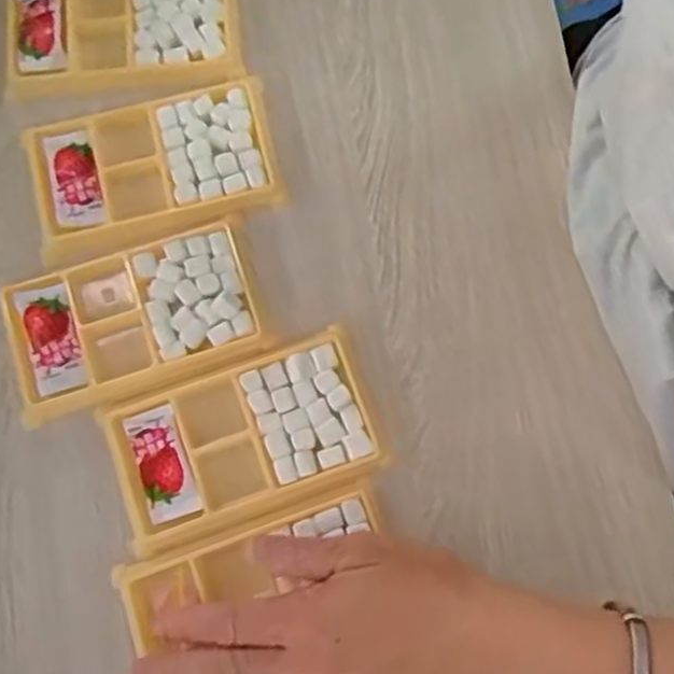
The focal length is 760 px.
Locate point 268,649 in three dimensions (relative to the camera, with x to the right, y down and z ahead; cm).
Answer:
(-3.1, 14.1, 34.4)

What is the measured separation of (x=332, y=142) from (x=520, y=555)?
24.2 cm

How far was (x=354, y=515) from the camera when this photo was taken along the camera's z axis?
0.380 m

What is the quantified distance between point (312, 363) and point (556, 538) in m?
0.151

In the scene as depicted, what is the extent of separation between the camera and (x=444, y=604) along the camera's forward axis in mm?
326

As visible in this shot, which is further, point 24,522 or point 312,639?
point 24,522

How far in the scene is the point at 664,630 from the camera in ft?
1.036

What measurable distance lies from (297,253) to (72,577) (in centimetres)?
20.7

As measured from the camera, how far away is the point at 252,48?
43.7cm

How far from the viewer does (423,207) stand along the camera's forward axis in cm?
42.6

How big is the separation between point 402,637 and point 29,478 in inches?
8.35

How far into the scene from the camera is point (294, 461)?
38.6 centimetres

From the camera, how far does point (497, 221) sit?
1.404 feet

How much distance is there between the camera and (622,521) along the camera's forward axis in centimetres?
38.3

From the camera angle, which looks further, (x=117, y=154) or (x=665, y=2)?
(x=117, y=154)

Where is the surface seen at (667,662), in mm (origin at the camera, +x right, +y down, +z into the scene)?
(129, 127, 300)

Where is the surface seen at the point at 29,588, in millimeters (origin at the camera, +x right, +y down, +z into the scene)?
(-159, 130, 395)

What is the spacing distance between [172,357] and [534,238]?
8.24 inches

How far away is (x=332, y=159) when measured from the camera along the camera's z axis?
42.6cm

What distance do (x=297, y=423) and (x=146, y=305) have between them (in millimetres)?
102

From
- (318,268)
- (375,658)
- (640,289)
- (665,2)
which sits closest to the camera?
(665,2)

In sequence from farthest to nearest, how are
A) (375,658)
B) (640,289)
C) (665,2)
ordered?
1. (640,289)
2. (375,658)
3. (665,2)

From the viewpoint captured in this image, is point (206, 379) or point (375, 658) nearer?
point (375, 658)
